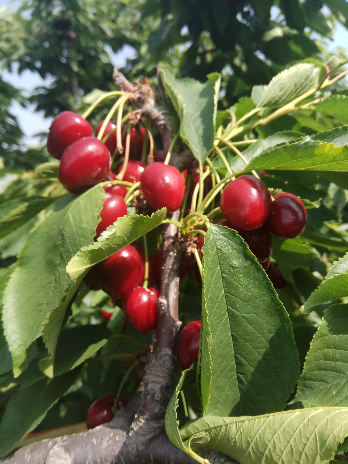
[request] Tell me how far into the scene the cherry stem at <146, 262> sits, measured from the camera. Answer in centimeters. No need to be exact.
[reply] 19 centimeters.
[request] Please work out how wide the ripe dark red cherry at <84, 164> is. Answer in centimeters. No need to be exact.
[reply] 3 centimeters.
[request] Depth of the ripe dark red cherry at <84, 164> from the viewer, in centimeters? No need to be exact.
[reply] 17 centimeters.
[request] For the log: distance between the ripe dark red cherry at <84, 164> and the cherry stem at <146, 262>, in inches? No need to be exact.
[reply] 2 inches.
